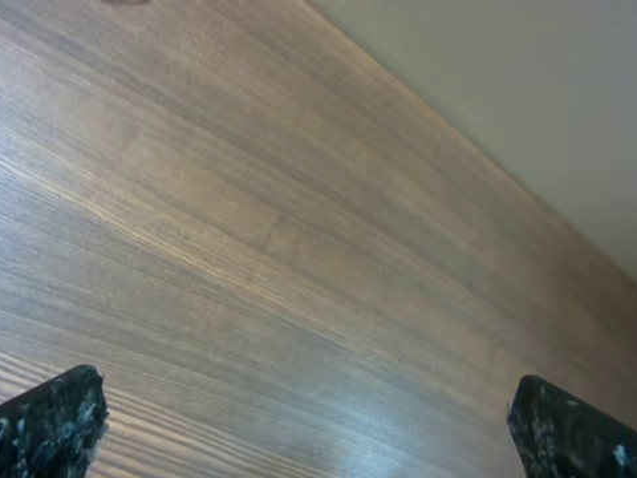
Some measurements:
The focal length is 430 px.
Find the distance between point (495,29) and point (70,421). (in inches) It's about 22.8 inches.
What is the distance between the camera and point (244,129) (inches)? That's 18.4 inches.
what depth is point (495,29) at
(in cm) Roughly 51.5 centimeters from the viewpoint.
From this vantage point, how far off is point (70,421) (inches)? That's 3.2 inches.
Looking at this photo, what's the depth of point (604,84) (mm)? It's roughly 531 millimeters from the lens.
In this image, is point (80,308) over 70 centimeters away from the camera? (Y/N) N
